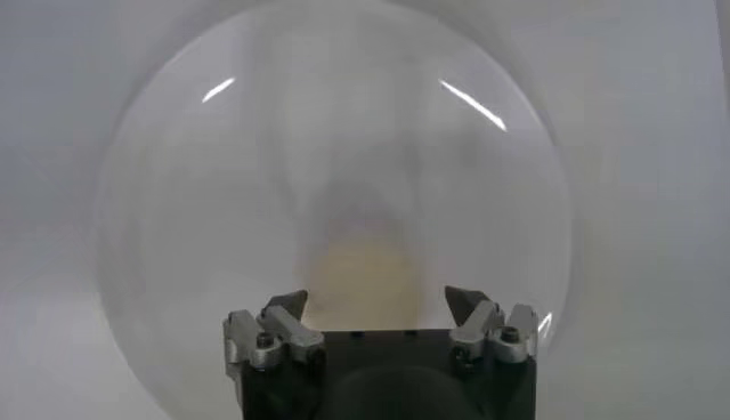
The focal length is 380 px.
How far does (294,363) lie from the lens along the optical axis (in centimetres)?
14.6

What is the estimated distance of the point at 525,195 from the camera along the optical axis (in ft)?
0.910

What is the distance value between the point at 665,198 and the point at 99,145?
1.415 ft

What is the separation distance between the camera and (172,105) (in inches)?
9.88

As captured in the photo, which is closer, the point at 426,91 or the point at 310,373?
the point at 310,373

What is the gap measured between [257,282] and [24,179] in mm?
178

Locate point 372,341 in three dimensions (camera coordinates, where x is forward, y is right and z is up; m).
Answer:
(0.160, 0.002, -0.053)

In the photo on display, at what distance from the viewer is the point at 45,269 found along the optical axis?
10.13 inches

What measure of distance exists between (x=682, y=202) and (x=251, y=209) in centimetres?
33.5

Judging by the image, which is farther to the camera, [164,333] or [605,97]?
[605,97]

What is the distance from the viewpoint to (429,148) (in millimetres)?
280

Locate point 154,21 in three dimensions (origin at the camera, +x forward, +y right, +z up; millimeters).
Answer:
(276, -158, 145)

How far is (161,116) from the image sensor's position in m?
0.249

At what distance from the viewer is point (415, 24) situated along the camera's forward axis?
0.267m

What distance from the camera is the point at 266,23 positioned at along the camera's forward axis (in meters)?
0.258

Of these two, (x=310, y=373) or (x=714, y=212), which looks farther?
(x=714, y=212)

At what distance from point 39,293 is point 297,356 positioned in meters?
0.226

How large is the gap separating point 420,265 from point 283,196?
111mm

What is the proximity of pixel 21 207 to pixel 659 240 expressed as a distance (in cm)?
47.4

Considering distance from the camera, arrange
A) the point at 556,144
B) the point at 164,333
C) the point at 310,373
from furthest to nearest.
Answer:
1. the point at 556,144
2. the point at 164,333
3. the point at 310,373

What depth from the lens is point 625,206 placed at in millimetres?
293

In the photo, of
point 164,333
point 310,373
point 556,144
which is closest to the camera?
point 310,373

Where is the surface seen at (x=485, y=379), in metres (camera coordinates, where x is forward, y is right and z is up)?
(0.137, 0.043, -0.060)
